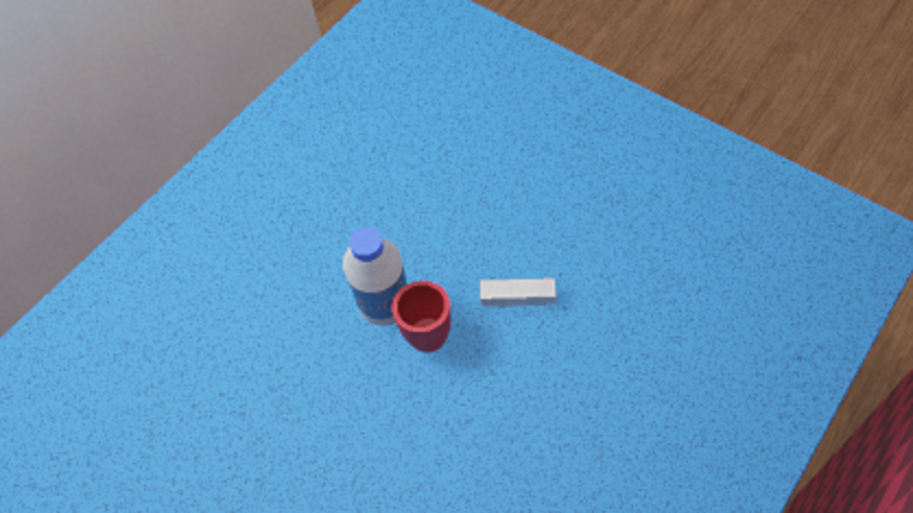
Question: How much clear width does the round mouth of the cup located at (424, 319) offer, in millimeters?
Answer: approximately 45mm

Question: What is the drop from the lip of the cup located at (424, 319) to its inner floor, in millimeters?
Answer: approximately 61mm

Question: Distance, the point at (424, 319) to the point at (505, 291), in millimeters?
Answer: approximately 87mm

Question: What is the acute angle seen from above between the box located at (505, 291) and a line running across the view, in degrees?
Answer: approximately 0 degrees

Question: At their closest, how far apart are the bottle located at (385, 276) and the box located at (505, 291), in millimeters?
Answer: approximately 72mm

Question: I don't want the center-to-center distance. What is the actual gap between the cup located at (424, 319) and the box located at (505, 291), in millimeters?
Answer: approximately 37mm

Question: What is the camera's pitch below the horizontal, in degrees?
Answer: approximately 60 degrees

